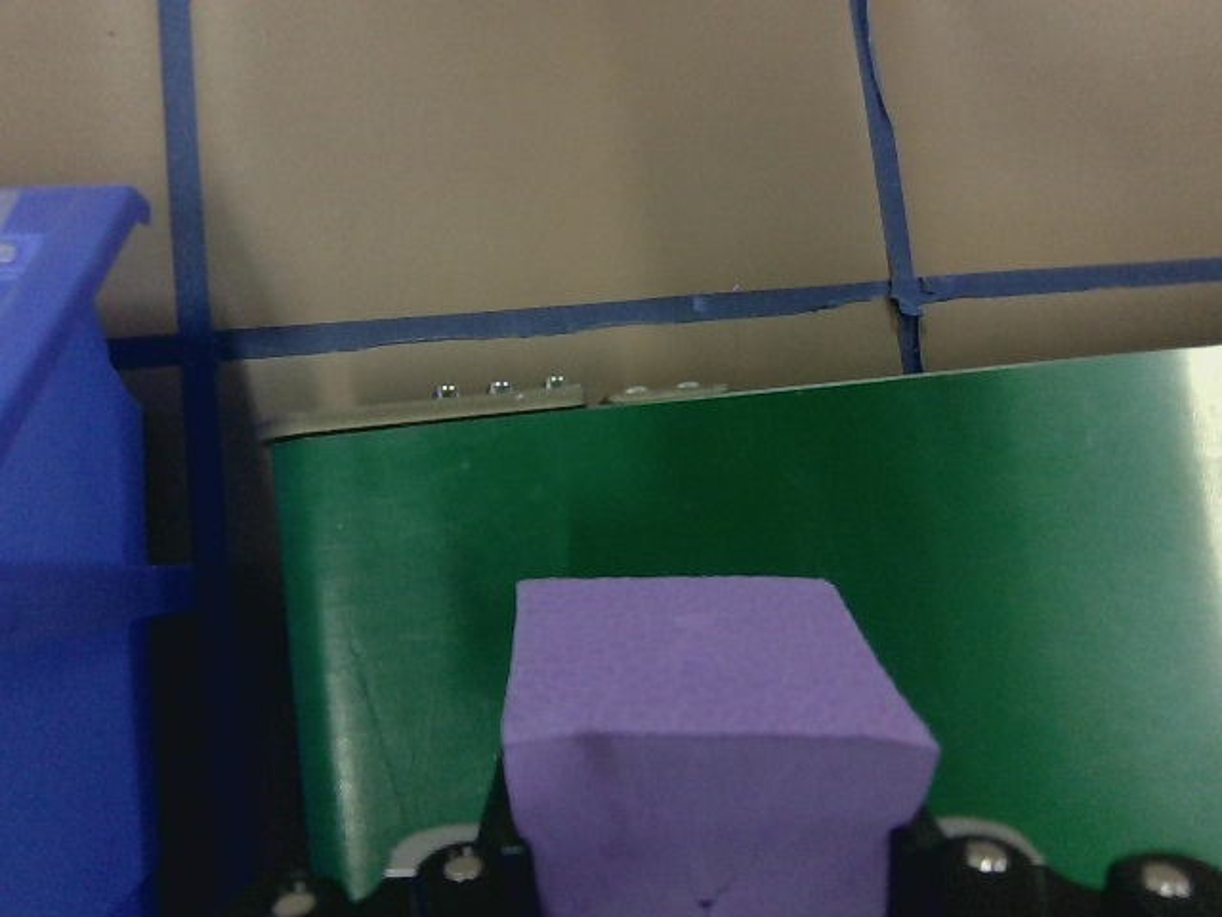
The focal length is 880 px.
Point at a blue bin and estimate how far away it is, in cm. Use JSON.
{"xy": [79, 581], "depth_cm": 20.9}
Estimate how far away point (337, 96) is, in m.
0.296
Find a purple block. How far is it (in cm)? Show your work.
Pixel: (718, 755)
Opposite edges: (505, 746), (936, 746)
Apparent span = 936 - 505 = 431 px
Physical span ≈ 6.2 cm
Depth = focal length × physical span / apparent span = 880 × 6.2 / 431 = 12.7 cm
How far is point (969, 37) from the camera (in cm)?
33.7
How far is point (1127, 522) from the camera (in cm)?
25.1
